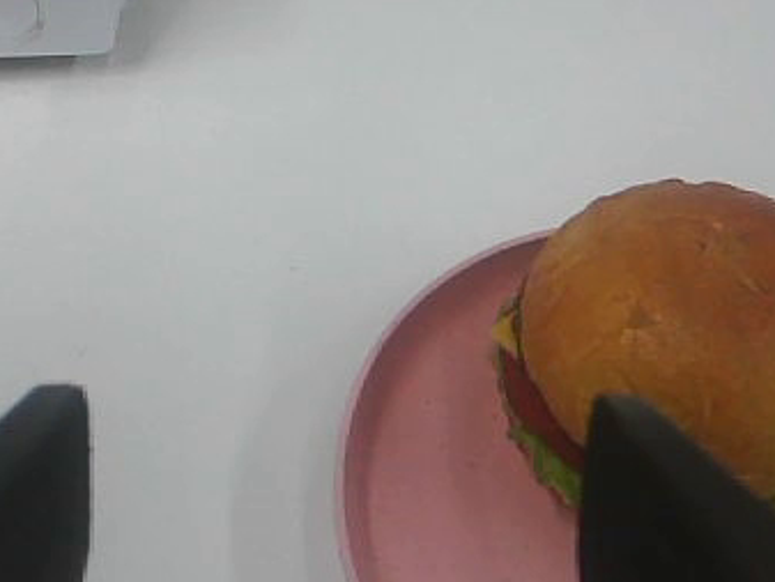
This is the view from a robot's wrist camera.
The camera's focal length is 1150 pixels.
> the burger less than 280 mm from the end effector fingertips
yes
